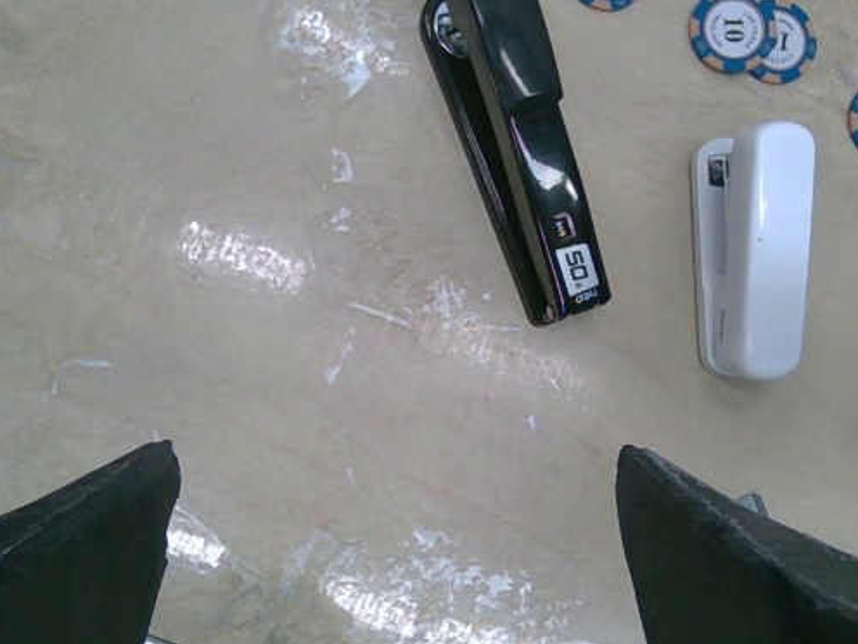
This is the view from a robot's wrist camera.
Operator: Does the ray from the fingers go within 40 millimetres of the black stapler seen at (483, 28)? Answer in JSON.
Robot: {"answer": true}
